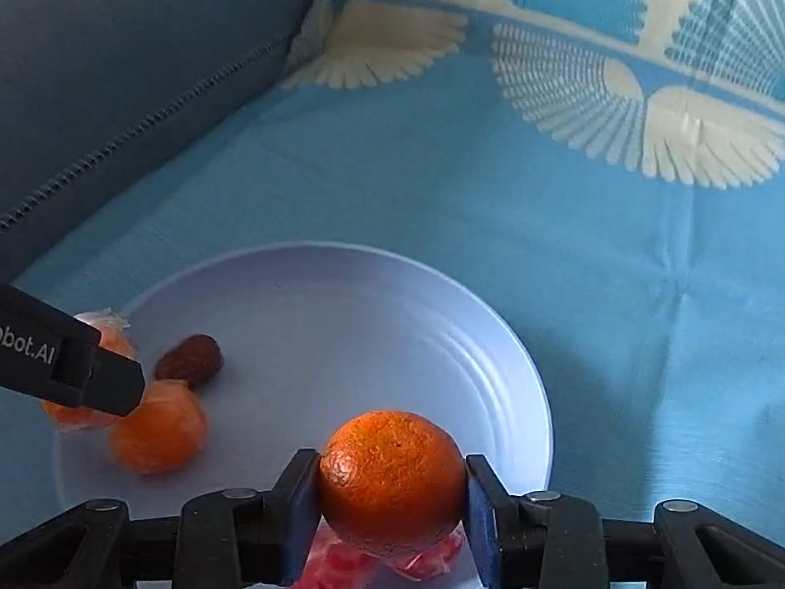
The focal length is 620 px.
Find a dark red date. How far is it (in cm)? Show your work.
Pixel: (189, 356)
Opposite edges: (172, 347), (209, 384)
Size in the image = √((209 - 172)² + (384 - 347)²) = 52 px
Actual size ≈ 2.3 cm
Distance from the camera = focal length × actual size / size in the image = 620 × 2.3 / 52 = 27.4 cm
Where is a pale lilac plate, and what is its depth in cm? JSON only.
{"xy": [365, 296], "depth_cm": 29.5}
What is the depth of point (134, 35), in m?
0.346
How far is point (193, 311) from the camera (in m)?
0.280
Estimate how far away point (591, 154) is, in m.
0.415
